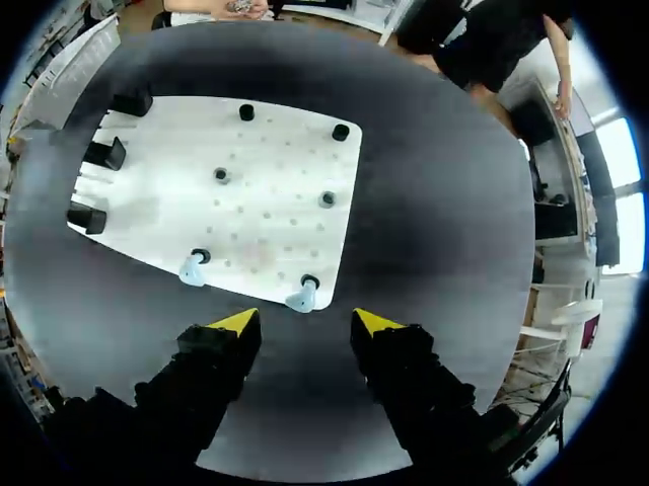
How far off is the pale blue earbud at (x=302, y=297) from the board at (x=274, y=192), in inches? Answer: ~3.1 in.
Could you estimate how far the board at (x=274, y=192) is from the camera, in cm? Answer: ~15.6 cm.
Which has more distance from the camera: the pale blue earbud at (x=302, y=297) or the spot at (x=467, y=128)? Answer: The spot at (x=467, y=128).
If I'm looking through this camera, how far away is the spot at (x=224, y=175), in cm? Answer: ~14.3 cm.
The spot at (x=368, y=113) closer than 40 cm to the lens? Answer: Yes.
